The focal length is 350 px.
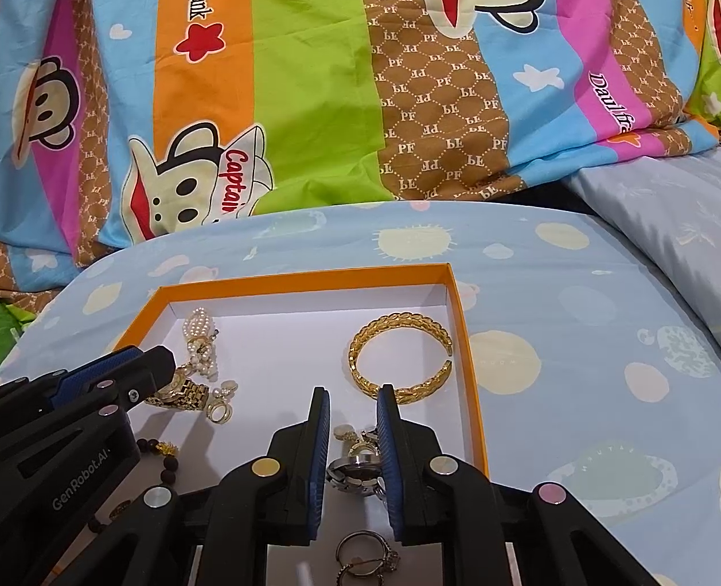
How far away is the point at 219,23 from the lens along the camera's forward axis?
0.34 meters

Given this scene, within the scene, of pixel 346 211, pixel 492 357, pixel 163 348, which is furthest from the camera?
pixel 346 211

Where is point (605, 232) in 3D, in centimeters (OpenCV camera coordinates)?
(23.3, -6.1, 27.7)

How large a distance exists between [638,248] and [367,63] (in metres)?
0.35

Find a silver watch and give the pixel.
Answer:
[357,468]

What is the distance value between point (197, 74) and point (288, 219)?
0.789 ft

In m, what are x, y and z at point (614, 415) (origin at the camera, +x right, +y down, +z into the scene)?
(0.126, 0.058, 0.135)

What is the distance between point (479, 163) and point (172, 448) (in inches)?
14.17

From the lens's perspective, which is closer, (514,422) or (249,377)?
(514,422)

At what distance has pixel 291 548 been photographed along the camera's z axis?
113mm

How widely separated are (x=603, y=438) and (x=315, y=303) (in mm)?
183

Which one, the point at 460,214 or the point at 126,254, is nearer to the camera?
the point at 460,214

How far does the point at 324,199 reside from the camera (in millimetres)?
359

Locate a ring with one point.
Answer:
[222, 408]

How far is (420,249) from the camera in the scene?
280mm

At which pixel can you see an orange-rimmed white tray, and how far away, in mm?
(471, 379), 138 mm

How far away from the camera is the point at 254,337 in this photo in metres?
0.22

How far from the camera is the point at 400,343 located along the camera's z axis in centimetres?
19.7

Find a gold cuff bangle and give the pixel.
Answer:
(400, 354)

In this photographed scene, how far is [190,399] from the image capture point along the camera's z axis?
17.2 centimetres

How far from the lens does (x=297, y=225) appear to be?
13.15 inches
